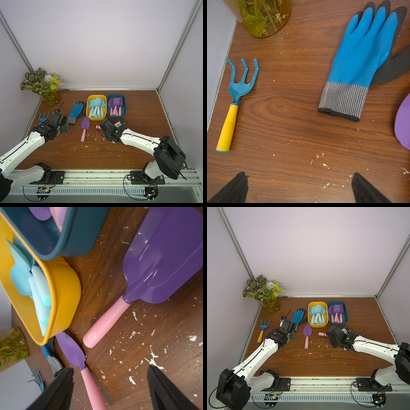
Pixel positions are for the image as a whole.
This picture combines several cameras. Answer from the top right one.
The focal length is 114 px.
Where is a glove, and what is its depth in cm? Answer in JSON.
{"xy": [363, 52], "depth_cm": 22.2}
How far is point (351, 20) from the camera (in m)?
0.242
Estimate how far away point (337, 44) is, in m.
0.261
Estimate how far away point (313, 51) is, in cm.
27.2
